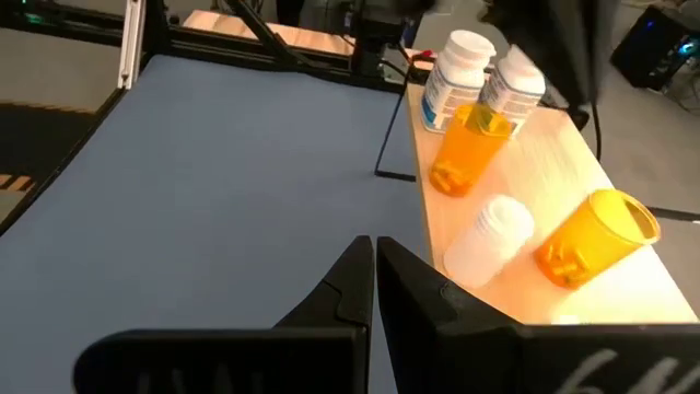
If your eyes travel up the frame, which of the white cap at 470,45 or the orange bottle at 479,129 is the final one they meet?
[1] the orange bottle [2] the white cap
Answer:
[2]
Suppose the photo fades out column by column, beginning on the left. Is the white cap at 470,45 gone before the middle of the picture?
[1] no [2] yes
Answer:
[1]
